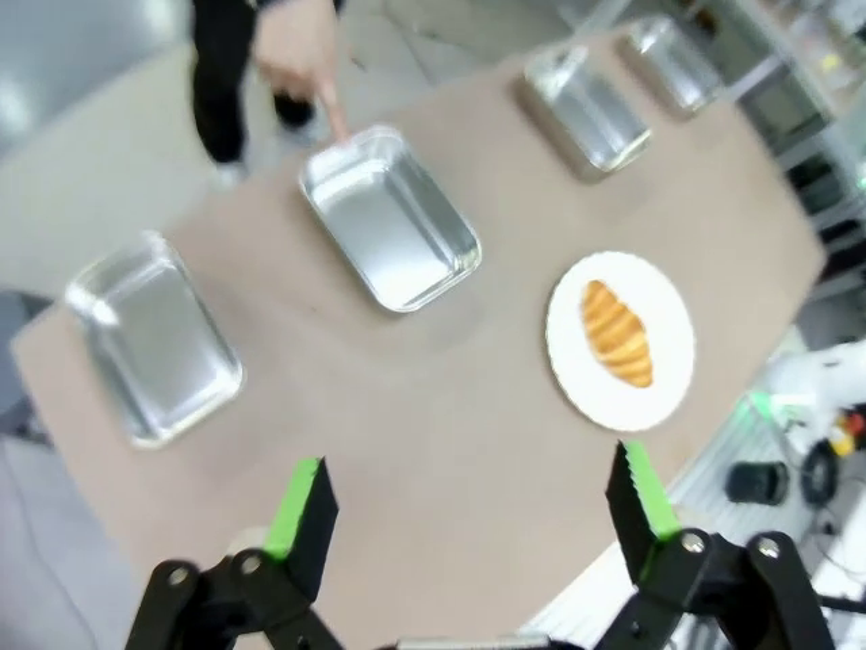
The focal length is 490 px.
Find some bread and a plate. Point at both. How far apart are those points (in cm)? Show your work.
Bread: at (614, 331), depth: about 54.6 cm
Plate: at (620, 406), depth: about 55.4 cm
Offset in the image plane: about 9.1 cm
Depth offset = 55.4 - 54.6 = 0.8 cm
Distance = sqrt(offset in the image plane^2 + depth offset^2) = sqrt(9.1^2 + 0.8^2) = 9.1 cm
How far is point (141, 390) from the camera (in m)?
0.433
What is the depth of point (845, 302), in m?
2.049
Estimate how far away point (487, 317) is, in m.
0.546
